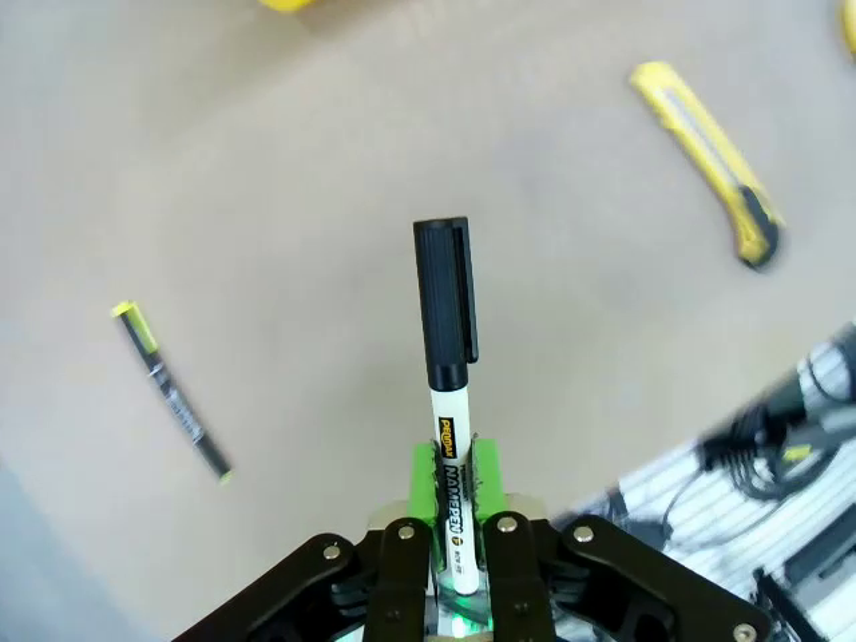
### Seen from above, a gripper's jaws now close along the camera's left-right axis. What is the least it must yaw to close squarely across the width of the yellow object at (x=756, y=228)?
44 degrees

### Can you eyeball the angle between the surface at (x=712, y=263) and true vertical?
90 degrees

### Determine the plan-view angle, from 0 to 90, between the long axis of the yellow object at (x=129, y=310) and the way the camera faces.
47 degrees

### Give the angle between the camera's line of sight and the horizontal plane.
75 degrees

